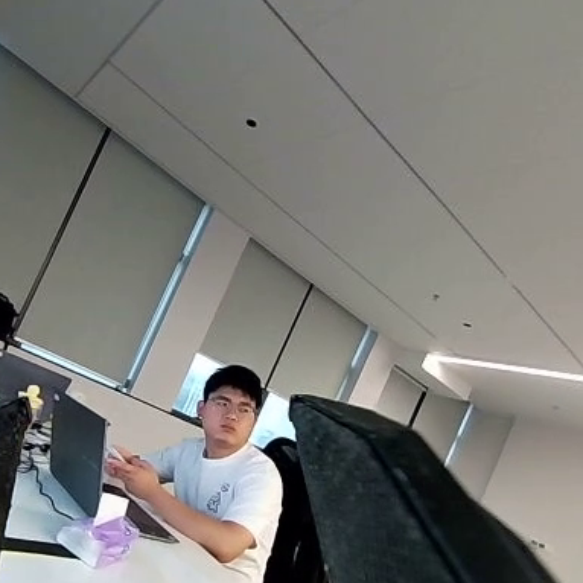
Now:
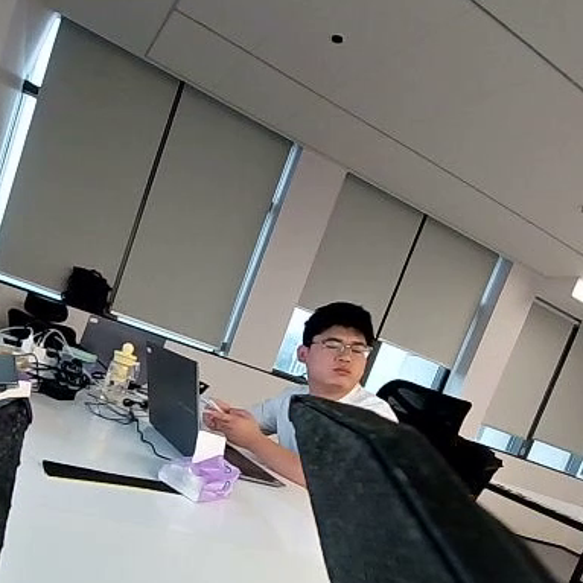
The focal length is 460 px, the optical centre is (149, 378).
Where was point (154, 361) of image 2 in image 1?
[61, 411]
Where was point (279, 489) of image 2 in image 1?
[173, 545]
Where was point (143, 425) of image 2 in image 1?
[43, 474]
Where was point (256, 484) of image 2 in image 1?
[152, 541]
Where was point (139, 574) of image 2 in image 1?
out of view
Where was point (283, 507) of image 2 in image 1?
[176, 567]
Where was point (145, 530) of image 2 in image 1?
out of view
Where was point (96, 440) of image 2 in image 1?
out of view
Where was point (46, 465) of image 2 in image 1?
out of view
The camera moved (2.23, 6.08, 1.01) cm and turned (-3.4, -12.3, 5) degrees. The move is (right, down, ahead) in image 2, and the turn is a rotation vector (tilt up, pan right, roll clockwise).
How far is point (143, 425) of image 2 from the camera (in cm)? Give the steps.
Match in image 1: (43, 474)
Lens distortion: small
Without the rotation = (43, 474) rotated by (3.4, 12.3, -5) degrees = (151, 448)
Shift in y = 448 - 425 = 23 px
Pixels from centre = 448 - 378 = 70 px
Depth = (focal length * move down - pixels from centre * move ahead) / shift = (460 * 6.08 - 70 * 1.01) / 23 = (2796.8 - 70.7) / 23 = 2726.1 / 23 = 118.5 cm
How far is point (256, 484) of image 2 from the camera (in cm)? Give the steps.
Match in image 1: (152, 541)
Lens distortion: small
Without the rotation = (152, 541) rotated by (3.4, 12.3, -5) degrees = (265, 510)
Shift in y = 510 - 484 = 26 px
Pixels from centre = 510 - 378 = 132 px
Depth = (focal length * move down - pixels from centre * move ahead) / shift = (460 * 6.08 - 132 * 1.01) / 26 = (2796.8 - 133.32) / 26 = 2663.48 / 26 = 102.4 cm
